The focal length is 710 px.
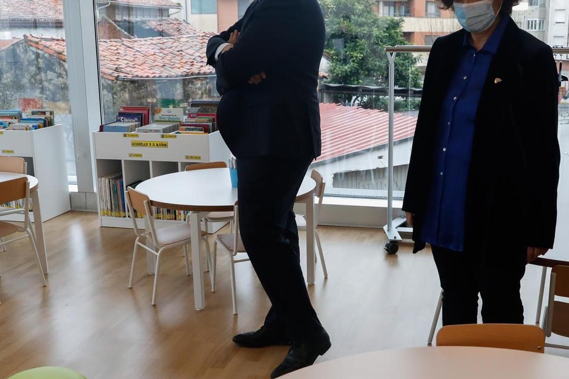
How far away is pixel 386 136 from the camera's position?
608 centimetres

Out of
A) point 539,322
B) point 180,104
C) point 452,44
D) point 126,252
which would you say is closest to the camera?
point 452,44

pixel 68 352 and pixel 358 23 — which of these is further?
pixel 358 23

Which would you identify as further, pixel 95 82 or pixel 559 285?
pixel 95 82

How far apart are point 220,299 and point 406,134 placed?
7.83ft

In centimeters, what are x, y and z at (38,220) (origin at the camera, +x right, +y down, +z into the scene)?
(-164, 21, 486)

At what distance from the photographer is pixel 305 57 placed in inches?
124

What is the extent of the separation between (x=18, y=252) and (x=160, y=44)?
7.23 feet

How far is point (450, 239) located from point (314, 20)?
1.26 meters

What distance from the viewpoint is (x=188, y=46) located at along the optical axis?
6.40m

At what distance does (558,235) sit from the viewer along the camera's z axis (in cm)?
295

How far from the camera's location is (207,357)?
142 inches

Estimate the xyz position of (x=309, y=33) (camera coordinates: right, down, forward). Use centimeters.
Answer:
(11, -68, 313)

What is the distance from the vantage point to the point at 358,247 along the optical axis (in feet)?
18.0

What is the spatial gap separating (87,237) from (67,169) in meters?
1.27

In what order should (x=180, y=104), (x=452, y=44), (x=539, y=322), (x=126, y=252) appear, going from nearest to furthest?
(x=452, y=44), (x=539, y=322), (x=126, y=252), (x=180, y=104)

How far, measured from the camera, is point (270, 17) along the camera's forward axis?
10.1 feet

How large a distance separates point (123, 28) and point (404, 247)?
125 inches

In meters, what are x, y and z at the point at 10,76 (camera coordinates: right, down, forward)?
(-2.55, -1.05, 6.84)

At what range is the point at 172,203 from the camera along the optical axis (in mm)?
4002

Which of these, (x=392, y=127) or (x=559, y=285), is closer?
(x=559, y=285)

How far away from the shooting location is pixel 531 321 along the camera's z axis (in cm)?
392

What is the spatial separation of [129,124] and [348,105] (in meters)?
1.84
